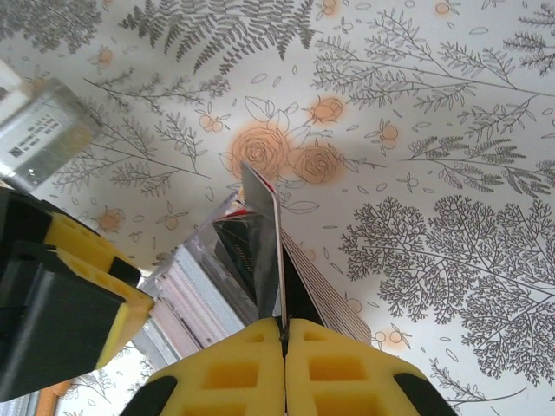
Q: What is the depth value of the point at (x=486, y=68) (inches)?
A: 8.7
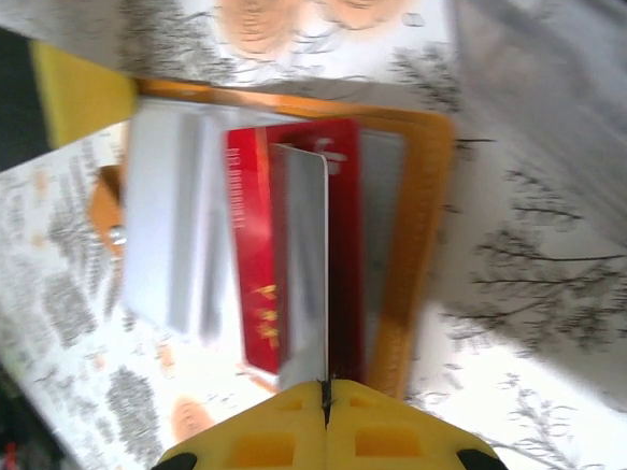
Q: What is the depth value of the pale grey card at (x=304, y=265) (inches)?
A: 4.8
